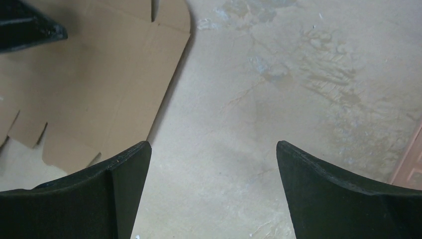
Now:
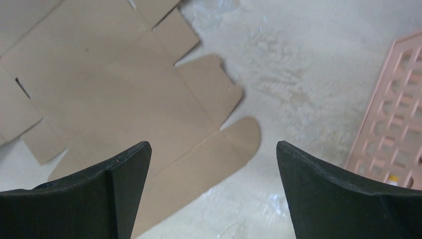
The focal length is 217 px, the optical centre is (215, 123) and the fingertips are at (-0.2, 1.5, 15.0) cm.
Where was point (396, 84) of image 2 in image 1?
out of view
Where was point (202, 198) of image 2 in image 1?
[232, 195]
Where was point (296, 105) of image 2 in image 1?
[346, 107]
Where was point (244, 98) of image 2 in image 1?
[292, 94]
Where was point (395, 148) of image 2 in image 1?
out of view
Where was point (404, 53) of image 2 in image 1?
out of view
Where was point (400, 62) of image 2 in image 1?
out of view
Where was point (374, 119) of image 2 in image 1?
out of view
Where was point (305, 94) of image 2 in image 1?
[356, 96]
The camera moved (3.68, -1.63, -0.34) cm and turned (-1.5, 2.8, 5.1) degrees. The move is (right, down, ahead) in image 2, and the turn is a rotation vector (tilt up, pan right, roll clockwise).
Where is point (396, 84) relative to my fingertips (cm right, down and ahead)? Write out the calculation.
Match in image 1: out of view, so can't triangulate
Estimated depth ≈ 20.1 cm
Right of the camera ≈ 17.1 cm
Down from the camera ≈ -3.6 cm
Offset = (right, down, depth) − fingertips = (17.1, -3.6, 20.1) − (-0.2, 1.5, 15.0) = (17.3, -5.1, 5.1) cm
Would closing now pinch that exact spot? no
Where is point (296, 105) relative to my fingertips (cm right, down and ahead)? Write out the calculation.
Match in image 1: (346, 107)
Lens distortion: small
Without the rotation = (346, 107) rotated by (1.5, -2.8, -5.1) degrees = (330, 91)
Disparity in x = 330 − 296 = 34 px
Pixels from centre = 330 − 215 = 115 px
Depth = (focal length × move right − pixels from centre × move ahead) / disparity = (217 × 3.68 − 115 × (-0.34)) / 34 = (798.56 − (-39.1)) / 34 = 837.66 / 34 = 24.6 cm
Right of the camera = (x − centre x) × depth / focal length = (296 − 215) × 24.6 / 217 = 9.2 cm
Down from the camera = (y − centre y) × depth / focal length = (105 − 123) × 24.6 / 217 = -2.0 cm
Offset = (right, down, depth) − fingertips = (9.2, -2.0, 24.6) − (-0.2, 1.5, 15.0) = (9.4, -3.5, 9.6) cm
Would closing now pinch that exact spot? no
